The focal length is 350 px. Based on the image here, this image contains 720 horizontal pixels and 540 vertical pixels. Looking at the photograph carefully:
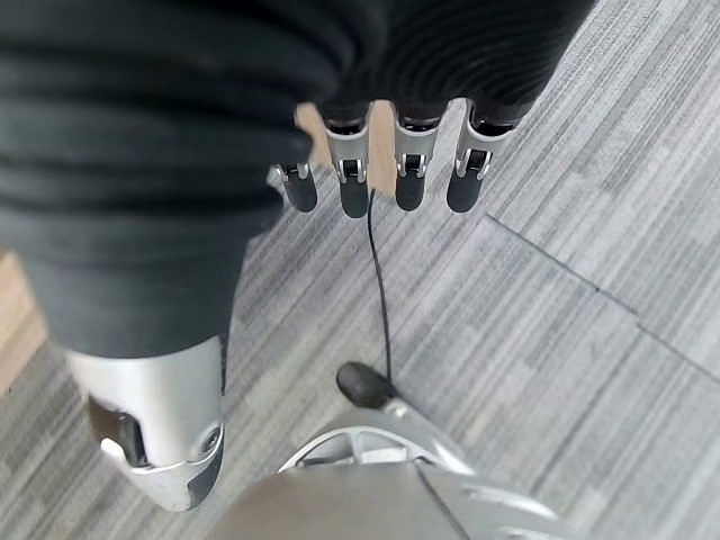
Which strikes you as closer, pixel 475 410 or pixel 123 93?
pixel 123 93

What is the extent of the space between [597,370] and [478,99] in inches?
23.64

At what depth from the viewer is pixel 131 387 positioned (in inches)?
2.51

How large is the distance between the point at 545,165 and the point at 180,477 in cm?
67.4

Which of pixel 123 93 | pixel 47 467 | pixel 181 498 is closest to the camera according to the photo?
pixel 123 93

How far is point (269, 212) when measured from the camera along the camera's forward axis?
2.67 inches

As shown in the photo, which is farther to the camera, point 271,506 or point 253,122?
point 271,506

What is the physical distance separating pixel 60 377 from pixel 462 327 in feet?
2.263

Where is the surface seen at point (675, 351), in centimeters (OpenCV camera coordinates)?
(51.4, 9.9, 53.8)

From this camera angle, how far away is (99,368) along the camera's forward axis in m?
0.061

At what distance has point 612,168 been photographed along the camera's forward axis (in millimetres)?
576

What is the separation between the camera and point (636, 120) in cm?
58.3

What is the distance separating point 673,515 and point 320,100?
77.3 cm

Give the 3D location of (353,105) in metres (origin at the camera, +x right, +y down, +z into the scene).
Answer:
(0.004, -0.059, 0.116)

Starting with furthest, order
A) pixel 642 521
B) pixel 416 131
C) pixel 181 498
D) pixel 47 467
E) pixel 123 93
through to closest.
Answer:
pixel 47 467 > pixel 642 521 > pixel 416 131 > pixel 181 498 > pixel 123 93

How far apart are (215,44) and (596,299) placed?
0.661m

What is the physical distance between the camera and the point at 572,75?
0.602 metres

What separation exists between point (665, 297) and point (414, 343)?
0.394m

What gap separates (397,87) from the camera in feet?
0.278

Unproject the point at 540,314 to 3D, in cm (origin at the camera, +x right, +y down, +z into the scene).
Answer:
(31.5, 4.4, 56.0)

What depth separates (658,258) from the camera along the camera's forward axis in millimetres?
554

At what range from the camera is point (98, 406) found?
6.8cm

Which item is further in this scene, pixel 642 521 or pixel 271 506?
pixel 642 521
